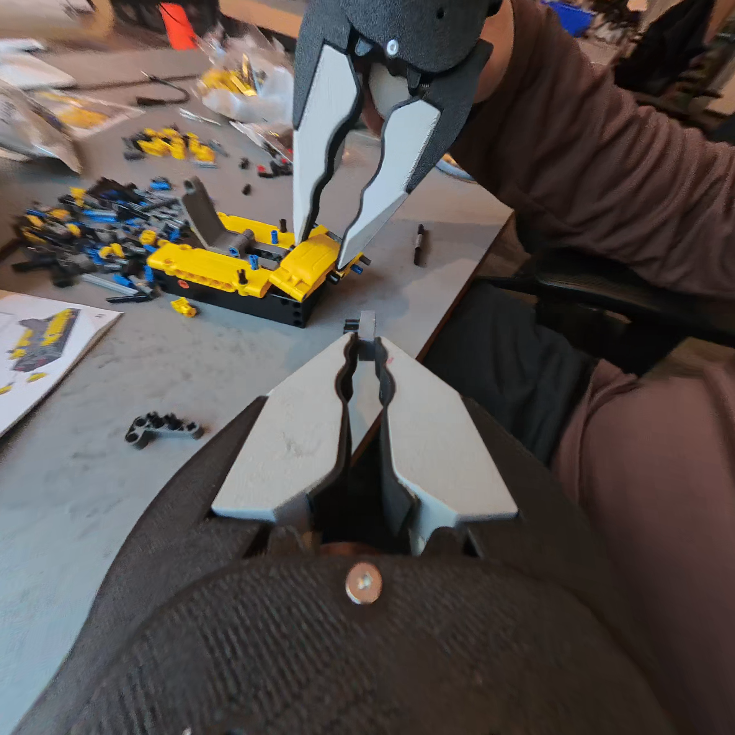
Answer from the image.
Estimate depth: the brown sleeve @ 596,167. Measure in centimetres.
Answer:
Somewhere near 26 centimetres.
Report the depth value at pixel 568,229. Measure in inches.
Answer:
Its depth is about 12 inches.
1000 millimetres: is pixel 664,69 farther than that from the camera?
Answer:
Yes
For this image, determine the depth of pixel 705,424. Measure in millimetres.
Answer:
It's roughly 189 millimetres from the lens.
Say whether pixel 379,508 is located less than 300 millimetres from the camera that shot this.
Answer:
Yes
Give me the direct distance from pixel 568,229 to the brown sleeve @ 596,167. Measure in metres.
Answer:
Best guess: 0.05 metres.
